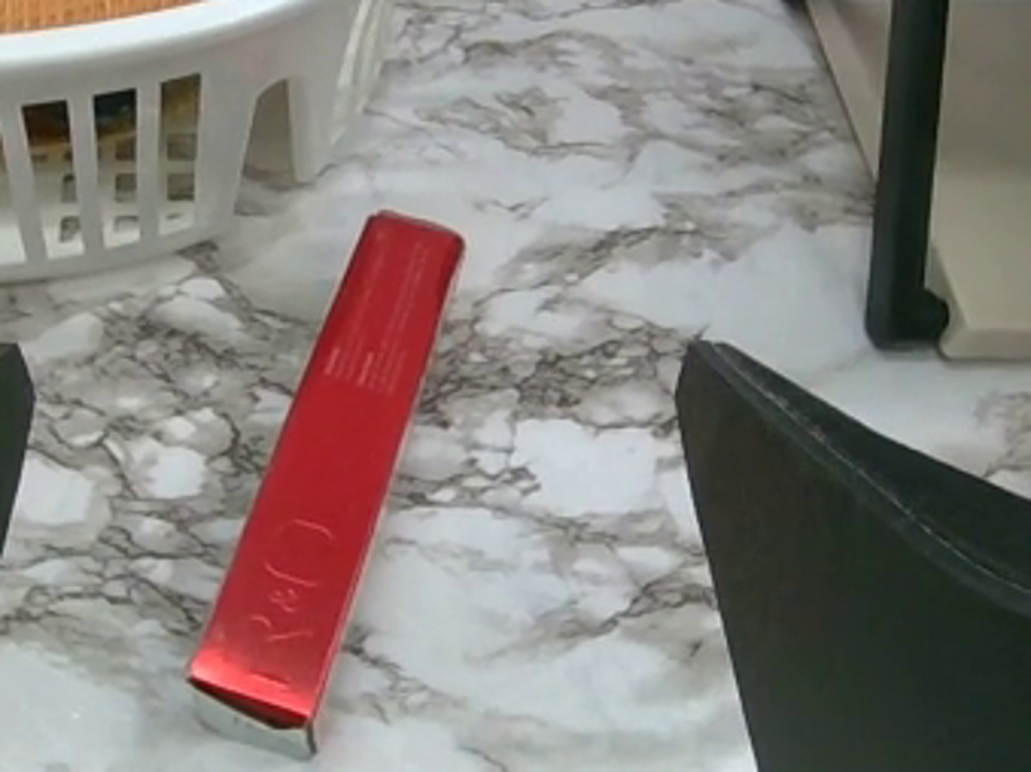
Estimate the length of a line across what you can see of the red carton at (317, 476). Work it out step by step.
Real span ≈ 3.8 cm
Endpoints: (273, 463), (384, 496)
Span in pixels = sqrt((384 - 273)^2 + (496 - 463)^2) = 116 px
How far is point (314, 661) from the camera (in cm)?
36.1
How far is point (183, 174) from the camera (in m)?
0.446
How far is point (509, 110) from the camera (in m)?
0.569
